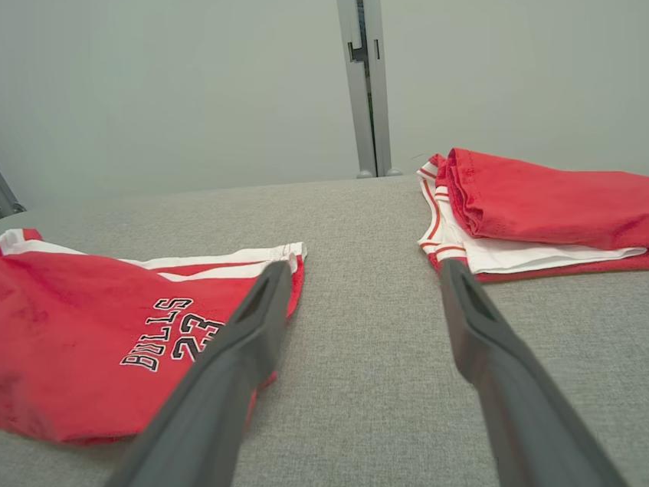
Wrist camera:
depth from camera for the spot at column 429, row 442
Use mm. 198 millimetres
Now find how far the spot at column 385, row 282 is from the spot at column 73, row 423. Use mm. 210 millimetres
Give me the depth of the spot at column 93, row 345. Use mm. 255 millimetres
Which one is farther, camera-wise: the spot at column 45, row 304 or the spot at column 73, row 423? the spot at column 45, row 304
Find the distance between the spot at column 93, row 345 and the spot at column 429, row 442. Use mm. 215 millimetres
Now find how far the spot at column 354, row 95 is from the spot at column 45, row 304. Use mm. 654 millimetres
